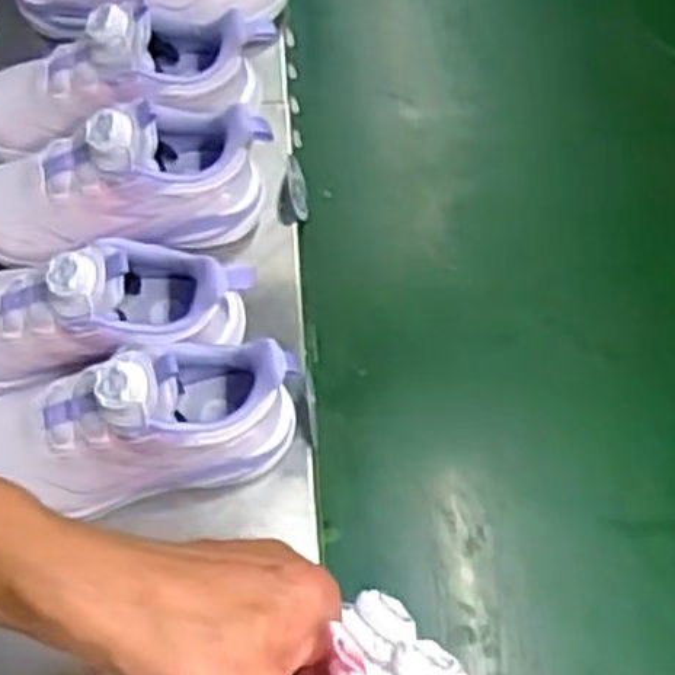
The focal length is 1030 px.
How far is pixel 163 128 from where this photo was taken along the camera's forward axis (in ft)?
2.32

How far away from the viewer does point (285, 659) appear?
0.37 meters

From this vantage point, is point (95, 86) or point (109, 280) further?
point (95, 86)

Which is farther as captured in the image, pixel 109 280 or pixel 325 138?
pixel 325 138

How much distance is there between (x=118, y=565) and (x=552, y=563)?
16.05 inches

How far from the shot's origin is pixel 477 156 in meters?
0.81

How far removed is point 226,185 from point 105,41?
0.13 m

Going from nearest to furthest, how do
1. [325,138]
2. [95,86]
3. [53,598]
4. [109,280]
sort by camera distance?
[53,598] < [109,280] < [95,86] < [325,138]

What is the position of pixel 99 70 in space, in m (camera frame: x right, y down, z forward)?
(-0.168, -0.187, 0.708)

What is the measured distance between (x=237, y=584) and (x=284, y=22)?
59.4cm

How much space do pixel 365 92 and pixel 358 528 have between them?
0.35 m

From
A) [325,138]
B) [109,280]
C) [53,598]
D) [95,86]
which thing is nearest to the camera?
[53,598]

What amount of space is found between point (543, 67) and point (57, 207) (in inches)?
16.67

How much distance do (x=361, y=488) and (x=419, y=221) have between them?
0.681ft

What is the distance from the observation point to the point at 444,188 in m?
0.79

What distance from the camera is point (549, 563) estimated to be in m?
0.69

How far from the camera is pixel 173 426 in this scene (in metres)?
0.59

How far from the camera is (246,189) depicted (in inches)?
28.38

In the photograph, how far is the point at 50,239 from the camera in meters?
0.69

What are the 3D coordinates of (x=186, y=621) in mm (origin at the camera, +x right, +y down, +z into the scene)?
(-53, 98, 348)

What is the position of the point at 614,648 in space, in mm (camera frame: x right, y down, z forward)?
(173, 198, 673)

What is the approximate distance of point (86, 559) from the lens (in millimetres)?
348
